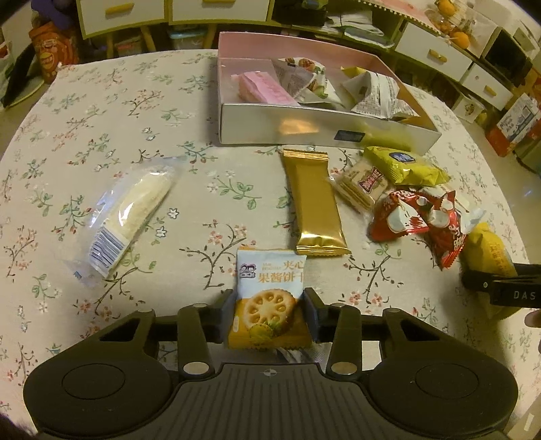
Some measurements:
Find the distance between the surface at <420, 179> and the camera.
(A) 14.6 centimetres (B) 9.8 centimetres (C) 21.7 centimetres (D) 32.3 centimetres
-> C
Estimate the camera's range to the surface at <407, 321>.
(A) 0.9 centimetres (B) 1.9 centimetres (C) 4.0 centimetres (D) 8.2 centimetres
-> D
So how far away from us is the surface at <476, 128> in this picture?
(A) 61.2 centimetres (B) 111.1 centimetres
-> B
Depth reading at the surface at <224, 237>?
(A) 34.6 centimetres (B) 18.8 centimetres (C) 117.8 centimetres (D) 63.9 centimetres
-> B
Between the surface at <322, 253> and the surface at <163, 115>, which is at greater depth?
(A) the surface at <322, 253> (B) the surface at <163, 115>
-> B
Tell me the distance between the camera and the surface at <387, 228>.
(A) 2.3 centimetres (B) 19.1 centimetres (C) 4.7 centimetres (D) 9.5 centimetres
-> B
